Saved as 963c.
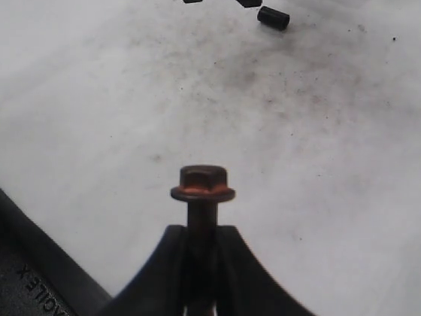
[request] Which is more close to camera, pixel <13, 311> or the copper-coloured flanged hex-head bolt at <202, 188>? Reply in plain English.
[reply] Closer: the copper-coloured flanged hex-head bolt at <202, 188>
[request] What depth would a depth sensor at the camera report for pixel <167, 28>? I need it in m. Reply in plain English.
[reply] About 0.48m.
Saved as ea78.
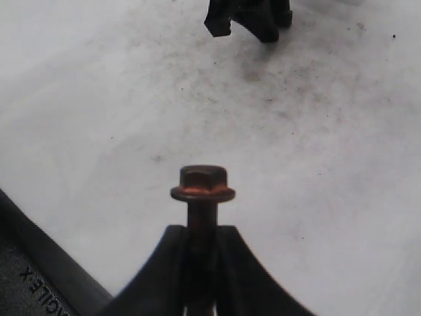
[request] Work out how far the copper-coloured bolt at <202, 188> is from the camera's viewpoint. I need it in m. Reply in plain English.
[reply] Somewhere near 0.11m.
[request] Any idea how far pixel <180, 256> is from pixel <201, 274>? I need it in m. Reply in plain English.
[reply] That's roughly 0.02m.
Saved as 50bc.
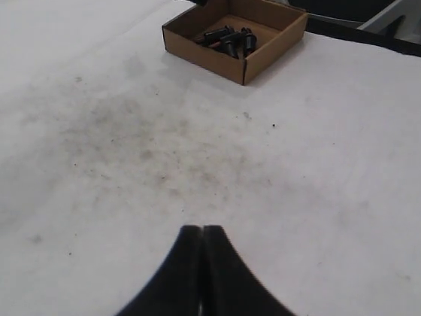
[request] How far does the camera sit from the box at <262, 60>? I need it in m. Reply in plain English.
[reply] I'd estimate 0.50m.
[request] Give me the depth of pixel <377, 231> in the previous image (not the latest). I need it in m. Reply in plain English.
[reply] 0.30m.
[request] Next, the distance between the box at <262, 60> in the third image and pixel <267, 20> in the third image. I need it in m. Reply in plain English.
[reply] They're about 0.11m apart.
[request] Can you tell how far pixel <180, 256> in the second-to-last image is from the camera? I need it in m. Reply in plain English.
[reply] Roughly 0.09m.
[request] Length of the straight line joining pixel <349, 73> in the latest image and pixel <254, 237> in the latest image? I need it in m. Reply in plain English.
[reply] Around 0.29m.
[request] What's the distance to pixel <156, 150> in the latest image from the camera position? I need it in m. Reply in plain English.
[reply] I'd estimate 0.42m.
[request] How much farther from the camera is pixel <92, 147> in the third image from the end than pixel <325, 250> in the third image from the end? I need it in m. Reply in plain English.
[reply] I'd say 0.10m.
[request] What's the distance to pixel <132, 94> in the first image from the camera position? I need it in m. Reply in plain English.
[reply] About 0.43m.
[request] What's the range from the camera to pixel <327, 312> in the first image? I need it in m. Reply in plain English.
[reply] I'd estimate 0.28m.
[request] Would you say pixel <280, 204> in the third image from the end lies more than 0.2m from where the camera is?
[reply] Yes
